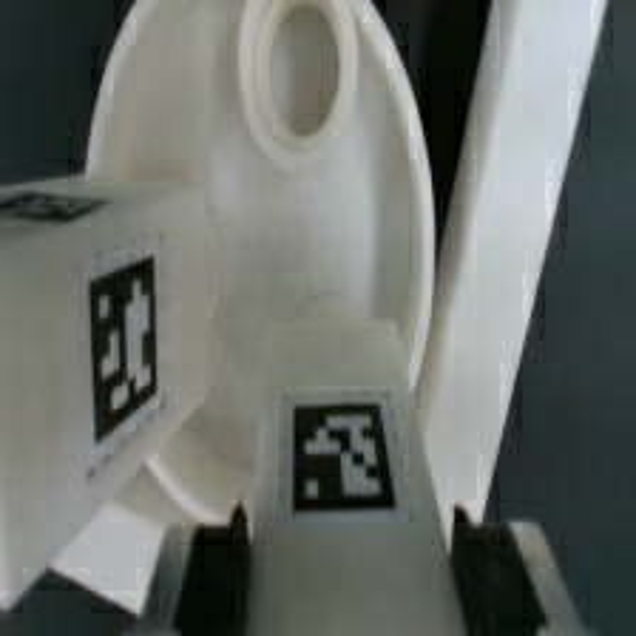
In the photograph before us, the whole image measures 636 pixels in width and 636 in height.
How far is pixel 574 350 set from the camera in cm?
15.4

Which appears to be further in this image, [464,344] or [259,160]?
[259,160]

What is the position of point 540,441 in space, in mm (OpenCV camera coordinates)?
(77, 26, 159)

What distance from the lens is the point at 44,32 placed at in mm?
155

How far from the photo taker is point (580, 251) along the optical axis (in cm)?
14.9

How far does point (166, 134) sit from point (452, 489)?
109mm

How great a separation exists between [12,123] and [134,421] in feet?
0.33

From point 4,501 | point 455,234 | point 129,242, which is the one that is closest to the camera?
point 4,501

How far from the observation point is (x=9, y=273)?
75mm

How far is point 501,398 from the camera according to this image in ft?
0.42

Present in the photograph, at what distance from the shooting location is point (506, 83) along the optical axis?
0.12m

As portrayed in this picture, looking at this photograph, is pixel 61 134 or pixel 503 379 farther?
pixel 61 134

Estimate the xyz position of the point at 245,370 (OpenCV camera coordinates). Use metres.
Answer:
(-0.027, 0.011, 0.154)

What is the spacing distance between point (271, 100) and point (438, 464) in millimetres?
81

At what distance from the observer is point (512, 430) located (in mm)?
160

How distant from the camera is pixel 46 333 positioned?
0.270 ft

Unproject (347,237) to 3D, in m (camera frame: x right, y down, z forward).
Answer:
(0.008, -0.014, 0.147)

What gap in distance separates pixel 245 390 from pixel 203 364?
24mm

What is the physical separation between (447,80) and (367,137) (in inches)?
1.13

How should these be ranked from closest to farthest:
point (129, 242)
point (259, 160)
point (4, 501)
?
point (4, 501)
point (129, 242)
point (259, 160)

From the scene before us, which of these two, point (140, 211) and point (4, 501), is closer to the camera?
point (4, 501)

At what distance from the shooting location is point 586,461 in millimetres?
159
